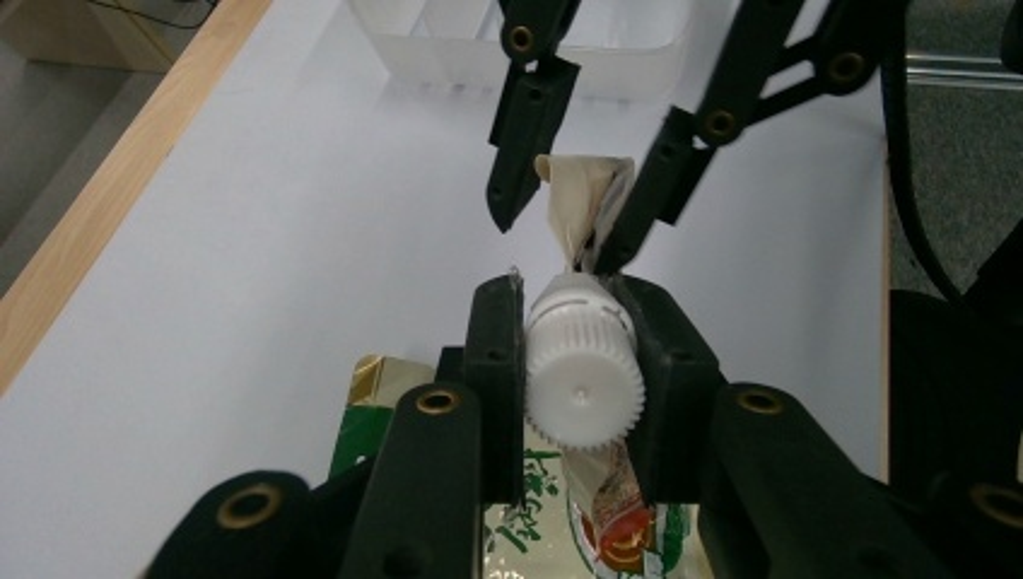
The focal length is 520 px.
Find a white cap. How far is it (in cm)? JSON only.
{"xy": [585, 379], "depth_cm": 8.3}
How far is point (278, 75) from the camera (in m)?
0.428
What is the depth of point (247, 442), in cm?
29.3
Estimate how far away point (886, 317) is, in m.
0.264
